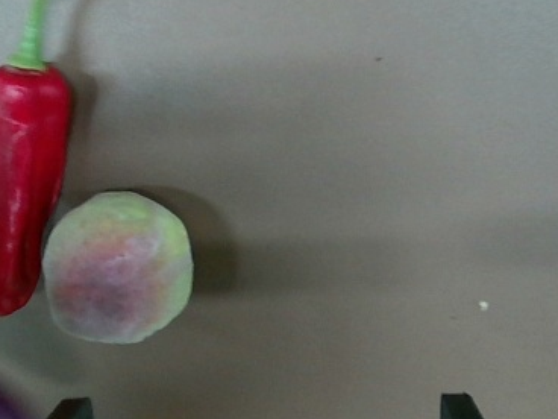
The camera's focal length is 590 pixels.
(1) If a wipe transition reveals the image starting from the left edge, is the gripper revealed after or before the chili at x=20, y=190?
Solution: After.
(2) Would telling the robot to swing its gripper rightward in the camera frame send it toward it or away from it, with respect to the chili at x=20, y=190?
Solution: Away from it.
